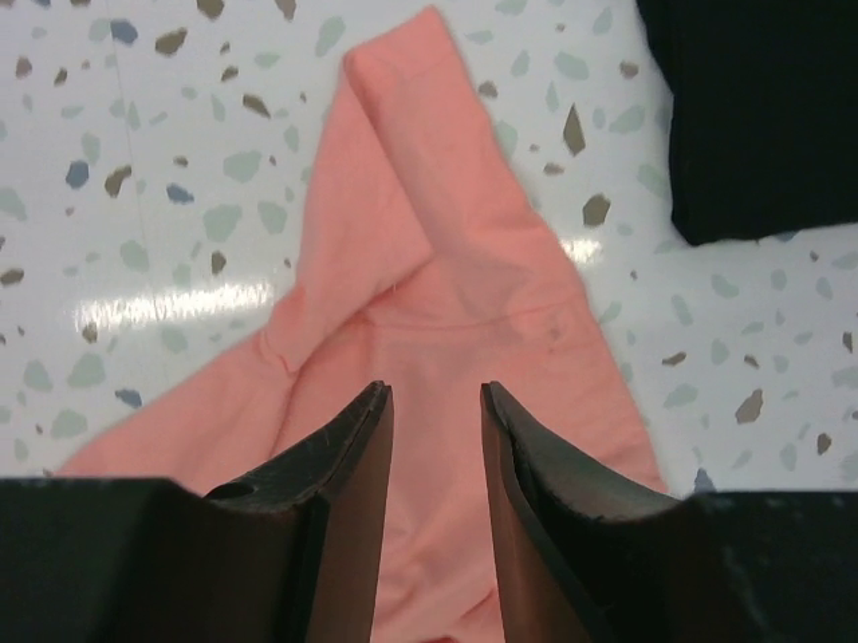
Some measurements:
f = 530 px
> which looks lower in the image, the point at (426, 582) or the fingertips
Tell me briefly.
In the image, the point at (426, 582) appears lower than the fingertips.
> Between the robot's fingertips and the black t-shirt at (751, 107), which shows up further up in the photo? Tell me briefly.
In the photo, the black t-shirt at (751, 107) appears further up.
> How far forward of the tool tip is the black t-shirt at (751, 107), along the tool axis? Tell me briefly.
About 181 mm along the axis.
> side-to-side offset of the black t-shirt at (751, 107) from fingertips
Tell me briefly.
164 mm to the right, roughly.
